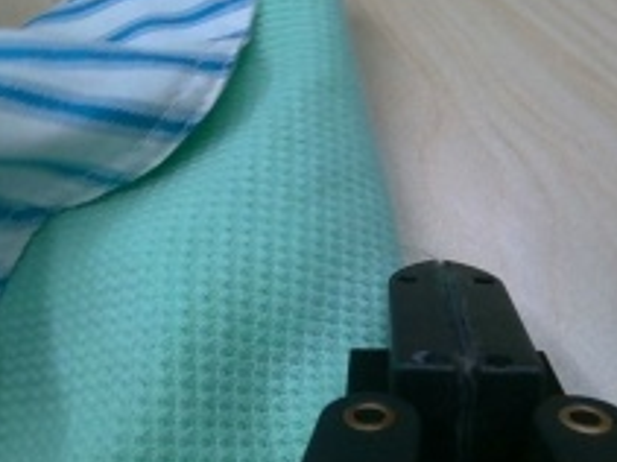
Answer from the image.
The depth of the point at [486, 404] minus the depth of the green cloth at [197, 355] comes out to -2.2 centimeters.
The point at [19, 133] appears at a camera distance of 12.9 centimeters.
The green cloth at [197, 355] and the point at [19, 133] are 6.5 centimeters apart.
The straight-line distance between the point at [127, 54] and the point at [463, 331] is 8.1 centimeters.
